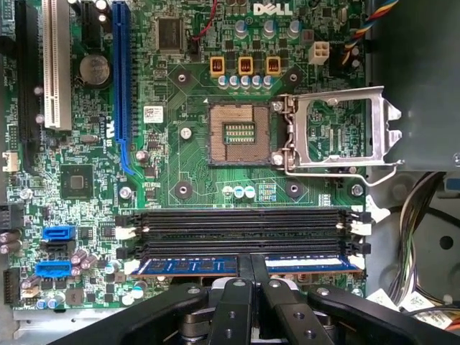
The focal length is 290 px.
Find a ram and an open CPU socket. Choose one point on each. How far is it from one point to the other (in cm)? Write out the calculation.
Ram: at (186, 266), depth: about 17.8 cm
Open CPU socket: at (241, 133), depth: about 19.1 cm
Gap across the image: about 9.2 cm
Depth gap = 19.1 - 17.8 = 1.3 cm
Distance = sqrt(gap across the image^2 + depth gap^2) = sqrt(9.2^2 + 1.3^2) = 9.3 cm
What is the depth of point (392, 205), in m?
0.201
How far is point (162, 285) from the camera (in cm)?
19.2
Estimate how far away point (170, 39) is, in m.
0.190
